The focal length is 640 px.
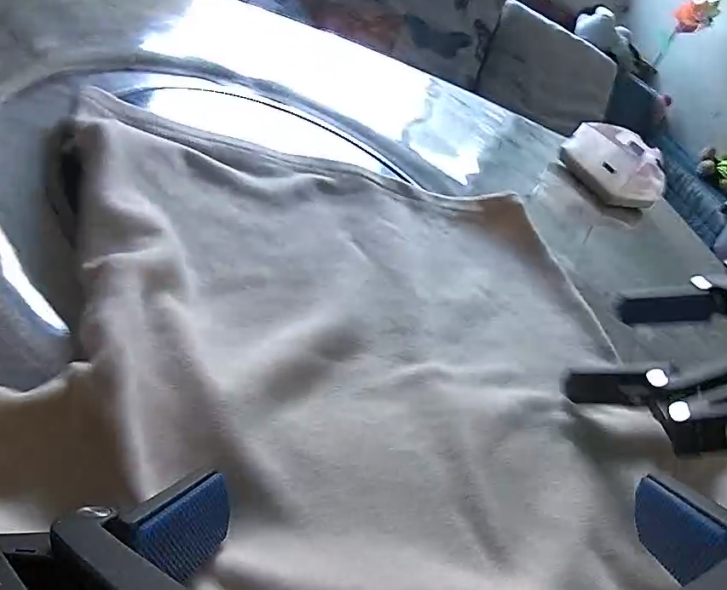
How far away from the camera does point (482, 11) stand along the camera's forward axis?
6.392 feet

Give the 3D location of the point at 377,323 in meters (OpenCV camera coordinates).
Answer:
(0.006, 0.012, 0.265)

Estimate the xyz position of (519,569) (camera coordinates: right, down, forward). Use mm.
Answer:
(46, 83, 175)

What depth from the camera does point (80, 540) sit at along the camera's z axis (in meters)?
0.084

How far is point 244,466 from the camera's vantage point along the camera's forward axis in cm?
16.8

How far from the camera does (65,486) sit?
0.136 m

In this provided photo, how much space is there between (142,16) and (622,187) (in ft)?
1.560

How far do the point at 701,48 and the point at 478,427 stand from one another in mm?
3003

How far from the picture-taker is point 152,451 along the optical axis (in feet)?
0.490

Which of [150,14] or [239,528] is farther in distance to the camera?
[150,14]

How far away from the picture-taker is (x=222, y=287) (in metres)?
0.237

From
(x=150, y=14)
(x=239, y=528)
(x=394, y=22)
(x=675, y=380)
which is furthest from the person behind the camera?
(x=394, y=22)

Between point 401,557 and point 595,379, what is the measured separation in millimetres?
143

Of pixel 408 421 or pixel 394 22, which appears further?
pixel 394 22

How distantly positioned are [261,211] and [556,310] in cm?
17.2

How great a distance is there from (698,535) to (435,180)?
1.147ft

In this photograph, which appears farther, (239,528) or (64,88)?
(64,88)

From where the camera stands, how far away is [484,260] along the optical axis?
36.2 centimetres

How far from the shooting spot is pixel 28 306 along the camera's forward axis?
186 millimetres

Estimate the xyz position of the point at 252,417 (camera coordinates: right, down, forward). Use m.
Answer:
(-0.034, 0.037, 0.188)

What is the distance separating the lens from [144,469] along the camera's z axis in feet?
0.463

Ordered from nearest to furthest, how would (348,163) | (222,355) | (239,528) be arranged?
(239,528) → (222,355) → (348,163)

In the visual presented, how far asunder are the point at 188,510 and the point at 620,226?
55.0 cm
